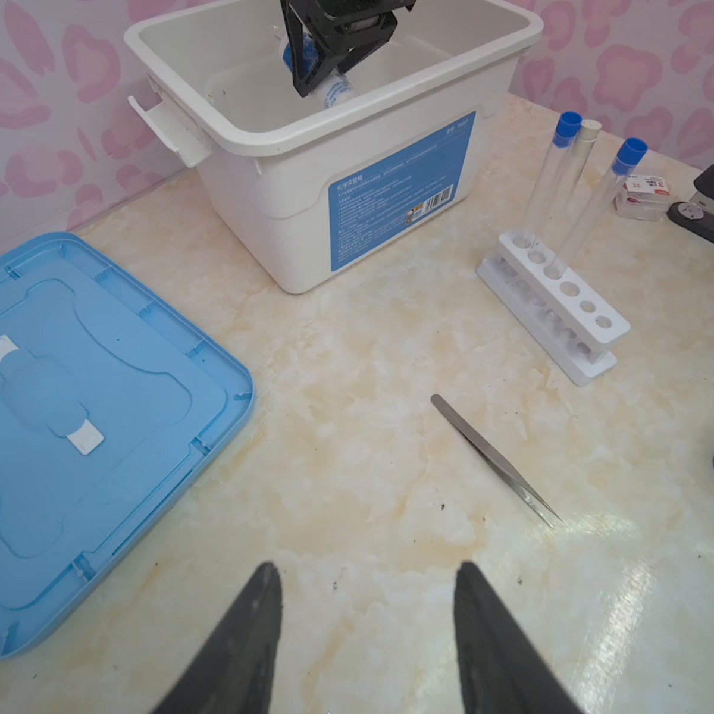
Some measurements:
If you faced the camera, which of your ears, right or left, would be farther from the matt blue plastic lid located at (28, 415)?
Left
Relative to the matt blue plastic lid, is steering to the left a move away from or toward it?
Toward
